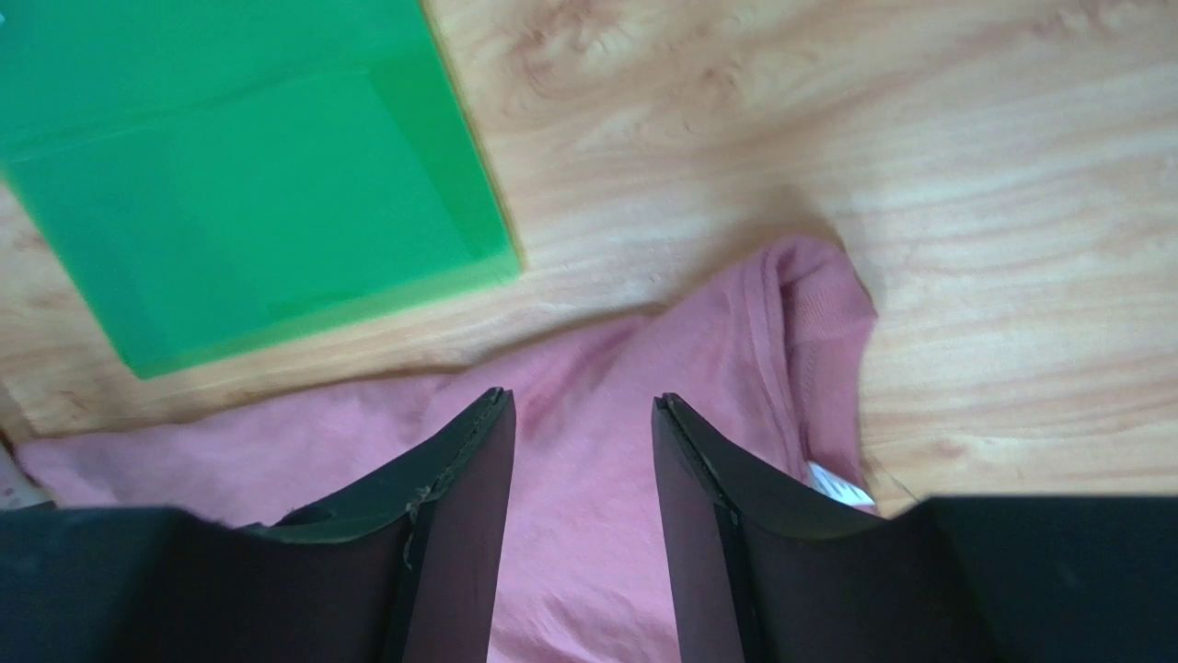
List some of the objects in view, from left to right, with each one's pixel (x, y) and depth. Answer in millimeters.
1. green plastic folder: [214, 180]; 295 mm
2. pink cloth: [769, 350]; 216 mm

